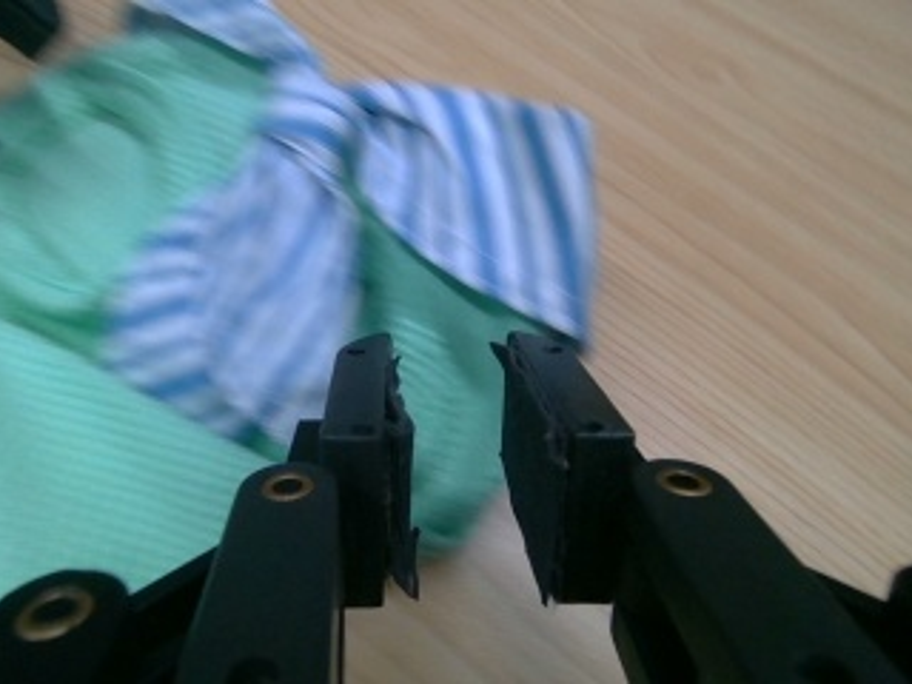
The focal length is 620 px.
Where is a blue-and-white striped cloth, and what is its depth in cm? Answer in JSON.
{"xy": [280, 312], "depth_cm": 12.0}
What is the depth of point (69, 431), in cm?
12.3
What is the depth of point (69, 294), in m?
0.138
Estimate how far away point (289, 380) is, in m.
0.115
